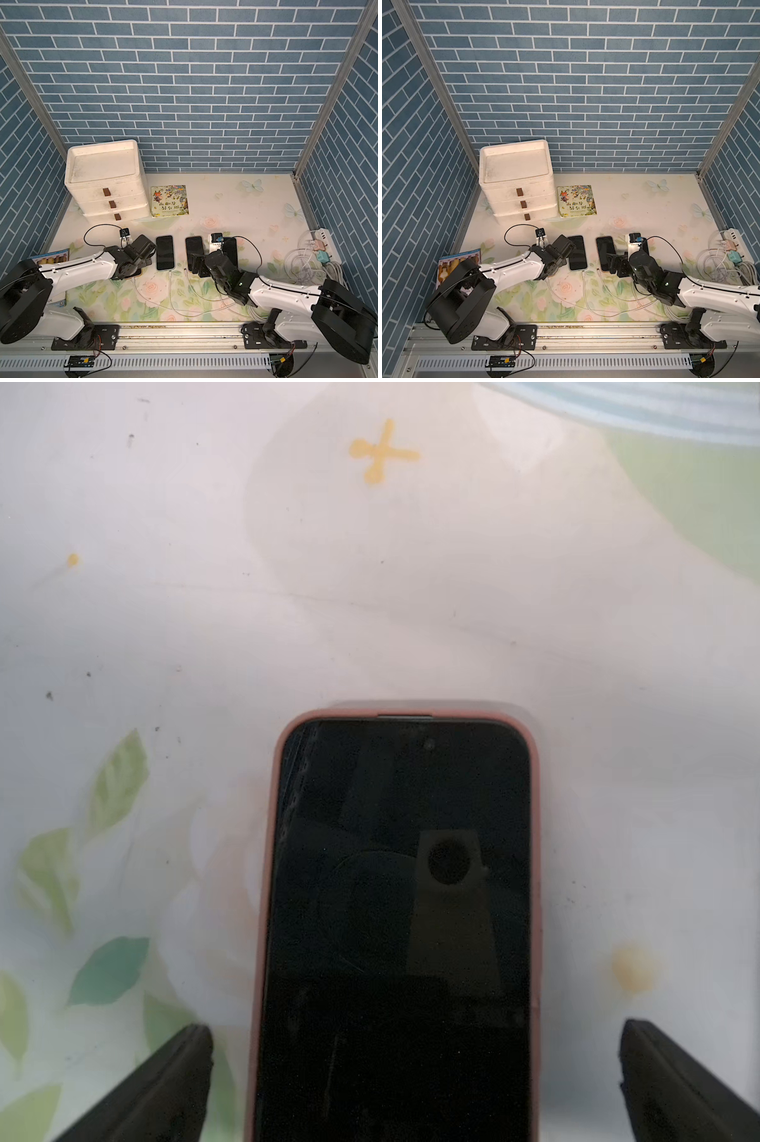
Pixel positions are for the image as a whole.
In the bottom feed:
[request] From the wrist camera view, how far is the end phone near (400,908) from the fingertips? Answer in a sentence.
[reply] From the end effector fingertips to the end phone near (400,908) it is 0.03 m.
